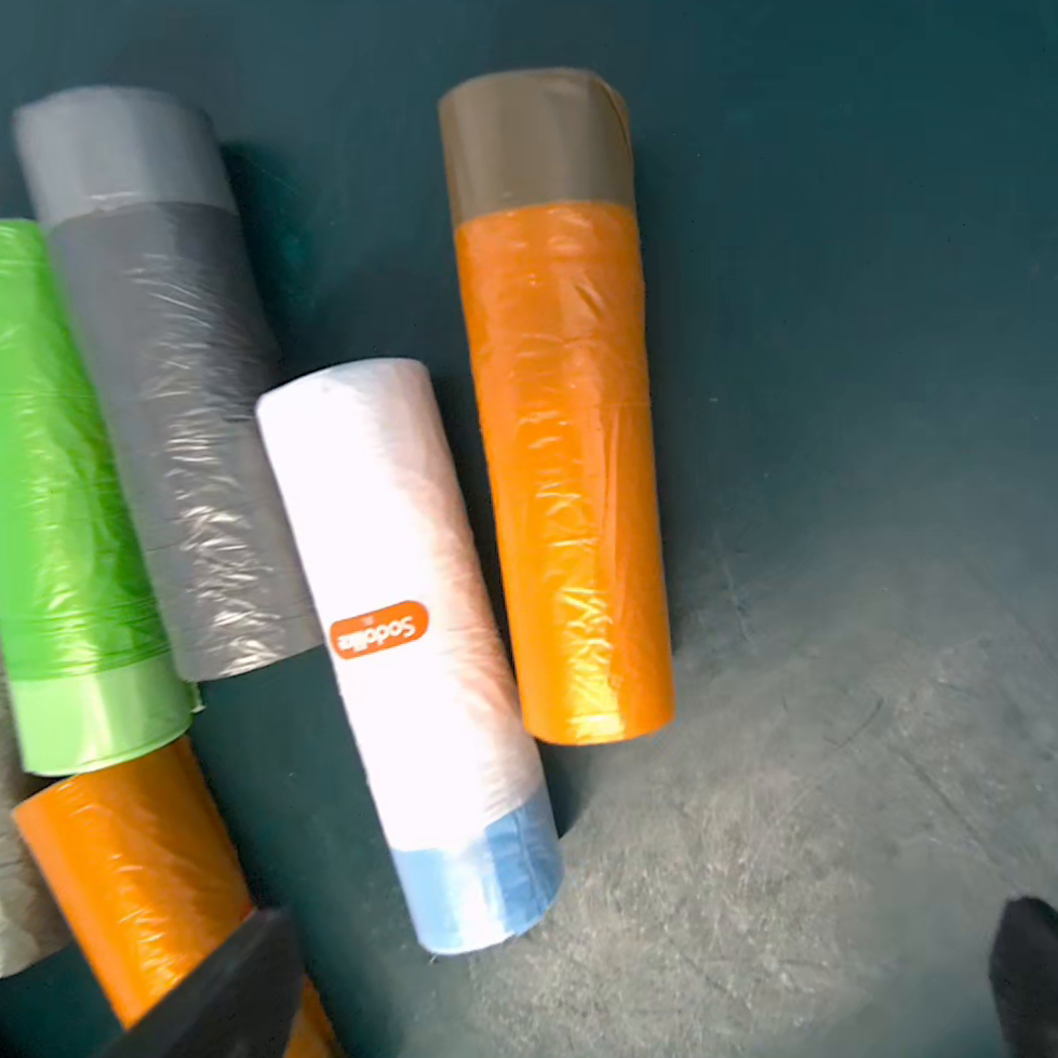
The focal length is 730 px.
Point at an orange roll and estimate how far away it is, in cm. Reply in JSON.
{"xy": [532, 126], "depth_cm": 16.0}
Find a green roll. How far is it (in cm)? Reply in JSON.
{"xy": [99, 698], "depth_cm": 21.2}
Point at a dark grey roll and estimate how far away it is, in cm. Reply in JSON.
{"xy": [114, 148], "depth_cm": 18.2}
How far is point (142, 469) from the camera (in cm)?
19.1
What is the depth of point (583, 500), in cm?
16.9
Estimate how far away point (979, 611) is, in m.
0.197
